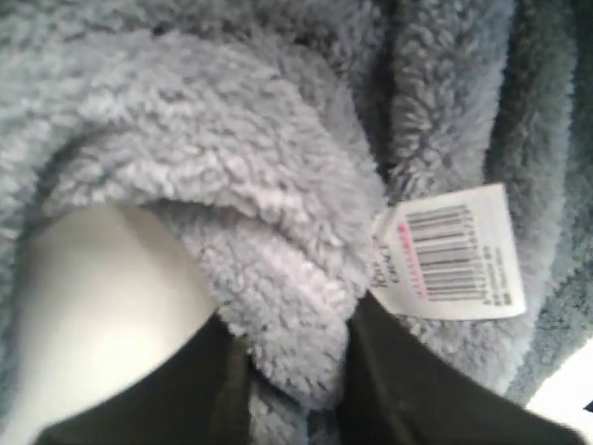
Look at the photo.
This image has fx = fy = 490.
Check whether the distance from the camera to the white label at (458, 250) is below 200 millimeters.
yes
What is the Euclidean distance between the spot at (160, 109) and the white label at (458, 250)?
62 millimeters
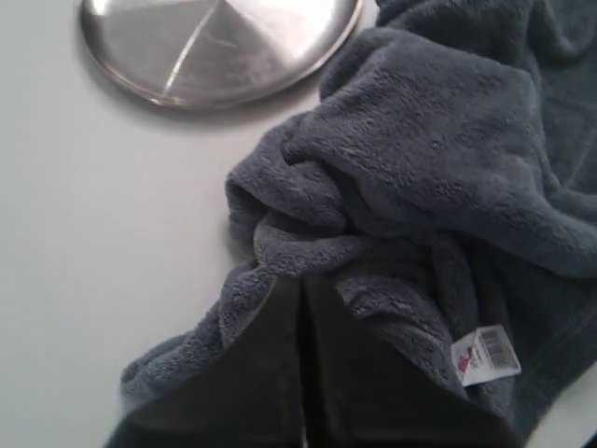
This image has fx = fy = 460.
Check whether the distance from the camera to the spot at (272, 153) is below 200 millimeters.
no
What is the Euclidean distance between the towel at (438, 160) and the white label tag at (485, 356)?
124 millimeters
